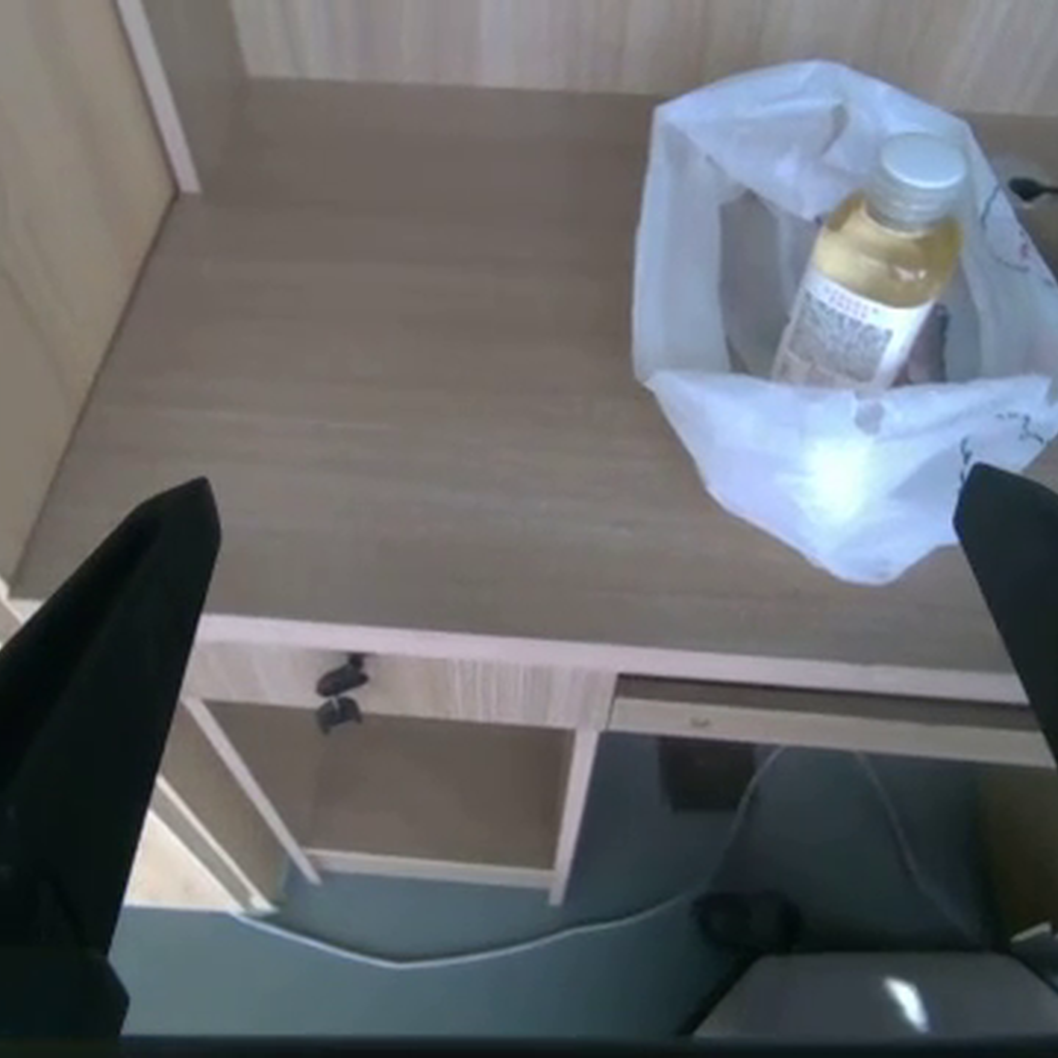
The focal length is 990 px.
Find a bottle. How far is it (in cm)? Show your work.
Pixel: (883, 263)
Opposite edges: (817, 238), (938, 299)
Size in the image = √((938 - 817)² + (299 - 238)²) = 136 px
Actual size ≈ 6.2 cm
Distance = focal length · actual size / size in the image = 990 · 6.2 / 136 = 45.1 cm
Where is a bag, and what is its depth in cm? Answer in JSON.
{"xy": [836, 465], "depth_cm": 43.6}
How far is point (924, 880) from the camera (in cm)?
112.1
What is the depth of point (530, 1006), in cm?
105.8
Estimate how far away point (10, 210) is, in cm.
48.6
